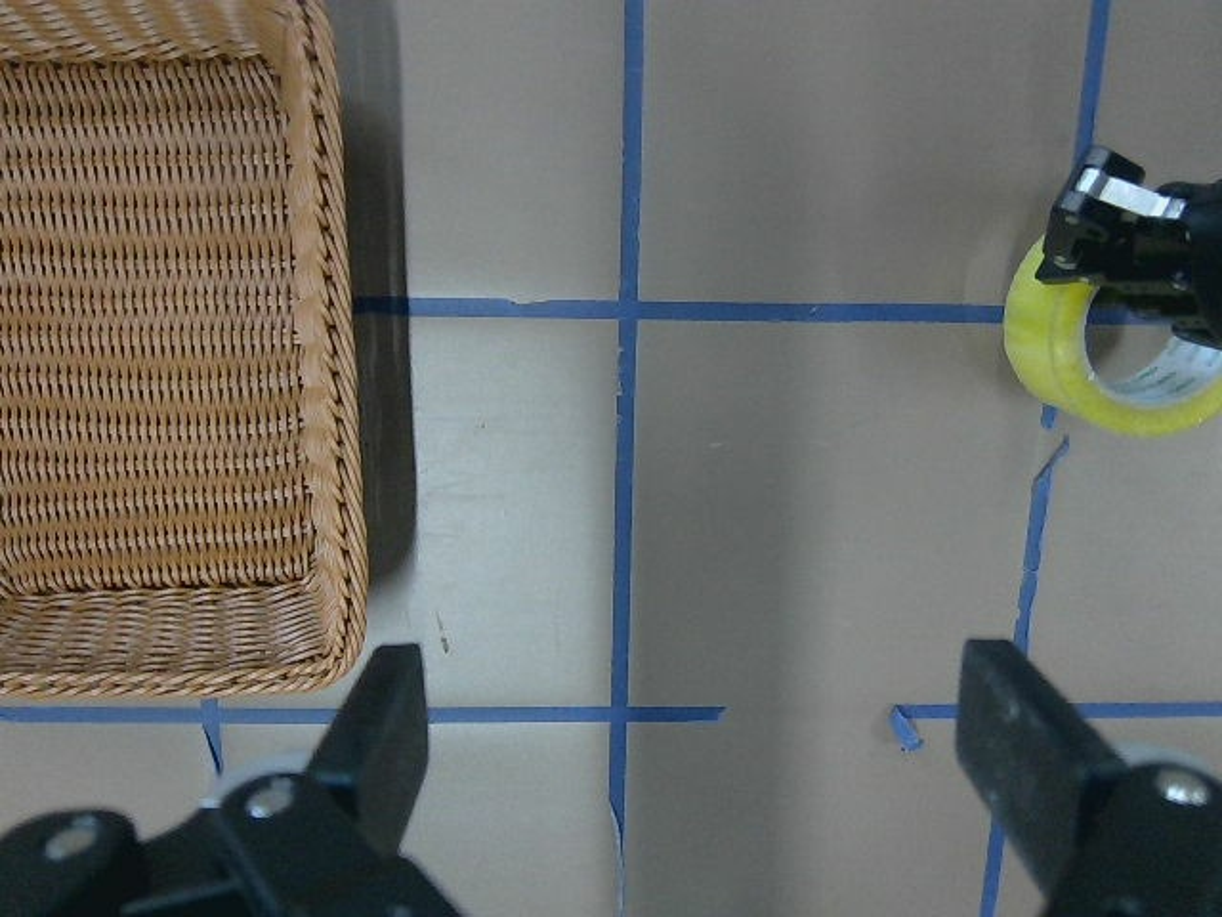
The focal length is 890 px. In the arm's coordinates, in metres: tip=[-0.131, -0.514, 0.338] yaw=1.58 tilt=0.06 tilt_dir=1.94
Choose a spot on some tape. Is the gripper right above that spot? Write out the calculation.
Tape: at (1173, 396)
Spot straight below the gripper: (625, 415)
Gap right in the picture ≈ 0.268 m
Gap up in the picture ≈ 0.011 m
Picture right, in the arm's axes = (cos(yaw), sin(yaw)) = (cos(1.58), sin(1.58)) = (-0.009, 1.000)
Picture up, in the arm's axes = (-sin(yaw), cos(yaw)) = (-1.000, -0.009)
Move = gap right × picture right + gap up × picture up = 0.268 × (-0.009, 1.000) + 0.011 × (-1.000, -0.009) = (-0.013, 0.268) m
Goal = tip + move = (-0.131, -0.514) + (-0.013, 0.268) = (-0.144, -0.246) m
Distance to move = √((-0.013)² + 0.268²) = 0.268 m
Lined up (within 0.02 m)? 0.268 ≥ 0.02, so no
